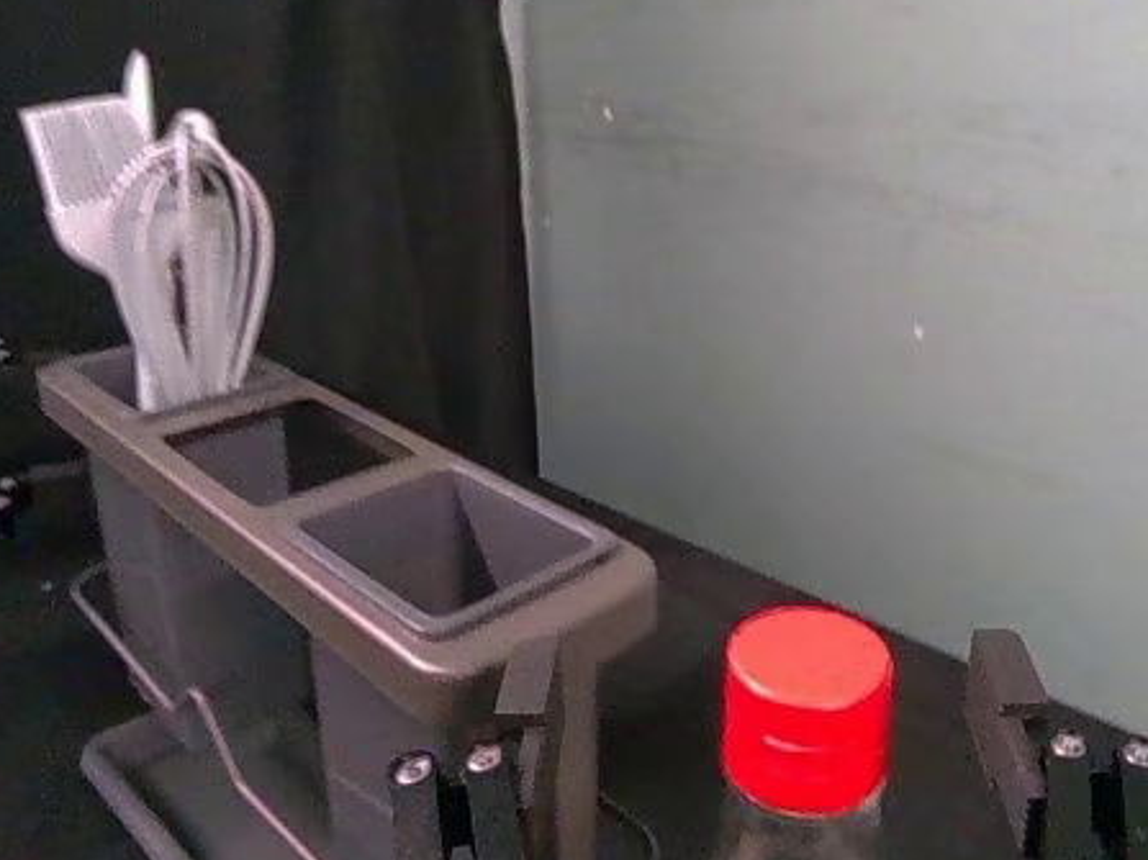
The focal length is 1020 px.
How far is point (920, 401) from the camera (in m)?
0.784
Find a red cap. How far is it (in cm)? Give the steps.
Location: (810, 671)
Opposite edges: (800, 813), (812, 610)
Span in pixels = √((812 − 800)² + (813 − 610)²) = 203 px
Real span ≈ 3.4 cm
Distance = focal length × real span ÷ span in pixels = 1020 × 3.4 ÷ 203 = 17.1 cm
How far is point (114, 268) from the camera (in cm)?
30.5
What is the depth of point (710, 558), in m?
0.545
